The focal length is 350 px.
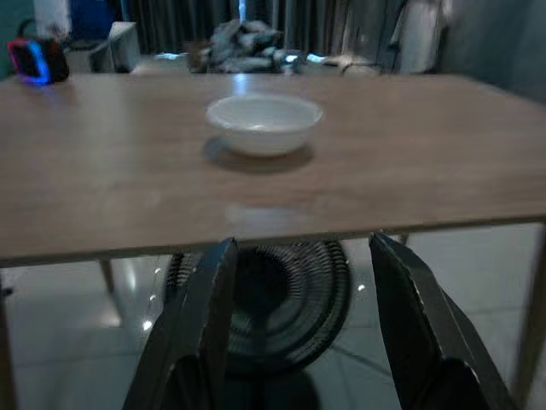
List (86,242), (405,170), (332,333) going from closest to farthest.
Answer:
(86,242)
(405,170)
(332,333)

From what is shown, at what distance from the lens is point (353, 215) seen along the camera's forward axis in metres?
0.36

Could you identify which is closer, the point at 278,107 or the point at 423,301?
the point at 423,301

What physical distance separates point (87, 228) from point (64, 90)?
0.53 m

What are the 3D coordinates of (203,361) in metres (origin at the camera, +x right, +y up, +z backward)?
(-0.014, -0.031, -0.070)

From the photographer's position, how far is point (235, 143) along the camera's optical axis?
0.44m

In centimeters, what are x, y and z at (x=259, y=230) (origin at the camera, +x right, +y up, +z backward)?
(-1.5, -2.5, -33.2)

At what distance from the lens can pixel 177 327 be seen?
69 mm

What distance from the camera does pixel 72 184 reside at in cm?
39.7

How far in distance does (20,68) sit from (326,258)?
0.71 m

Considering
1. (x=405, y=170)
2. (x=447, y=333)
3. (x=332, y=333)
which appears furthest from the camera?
(x=332, y=333)

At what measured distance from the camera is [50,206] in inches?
14.13

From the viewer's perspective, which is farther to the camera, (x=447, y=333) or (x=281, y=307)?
(x=281, y=307)

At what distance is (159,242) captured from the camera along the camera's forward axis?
31.4 centimetres

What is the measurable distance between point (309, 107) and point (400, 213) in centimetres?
20.2

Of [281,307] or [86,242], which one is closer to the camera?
[86,242]

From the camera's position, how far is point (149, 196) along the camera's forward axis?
1.244 feet

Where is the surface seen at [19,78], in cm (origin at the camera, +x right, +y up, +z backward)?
(-56.2, 27.6, -77.5)

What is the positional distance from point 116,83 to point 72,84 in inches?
3.38

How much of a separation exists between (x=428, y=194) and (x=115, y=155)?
0.39 meters

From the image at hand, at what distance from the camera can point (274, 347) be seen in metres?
0.63

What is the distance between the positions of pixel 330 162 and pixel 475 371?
0.41m

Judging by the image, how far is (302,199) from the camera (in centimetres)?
38.2
